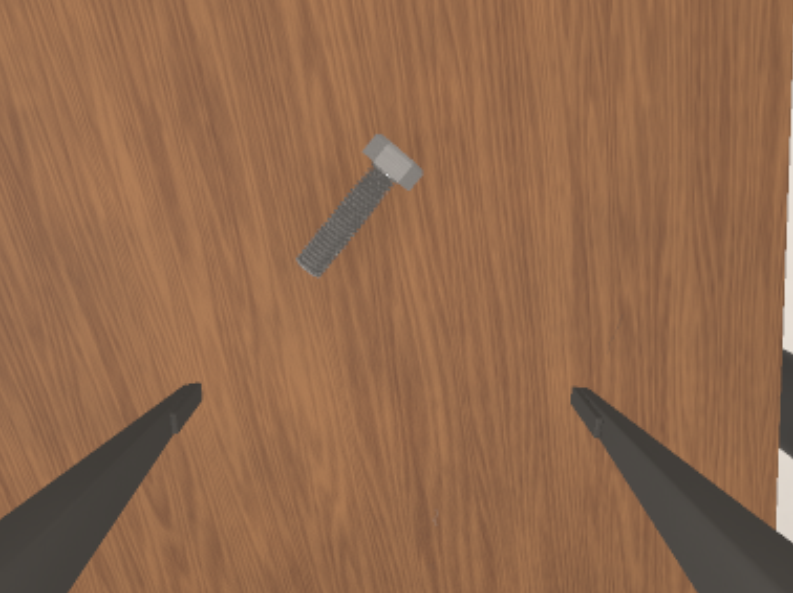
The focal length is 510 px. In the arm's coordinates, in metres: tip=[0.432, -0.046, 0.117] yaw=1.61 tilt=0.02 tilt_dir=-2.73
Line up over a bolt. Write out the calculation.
Bolt: pixel (359, 204)
Where the gripper would land: (389, 271)
Offset right in the image ≈ -0.015 m
Offset up in the image ≈ 0.037 m
Image right, in the arm's axes = (cos(yaw), sin(yaw)) = (cos(1.61), sin(1.61)) = (-0.039, 0.999)
Image up, in the arm's axes = (-sin(yaw), cos(yaw)) = (-0.999, -0.039)
Move = offset right × image right + offset up × image up = -0.015 × (-0.039, 0.999) + 0.037 × (-0.999, -0.039) = (-0.036, -0.016) m
Goal = tip + move = (0.432, -0.046) + (-0.036, -0.016) = (0.396, -0.062) m
Distance to move = √((-0.036)² + (-0.016)²) = 0.039 m
Already lined up (within 0.02 m)? 0.039 ≥ 0.02, so no
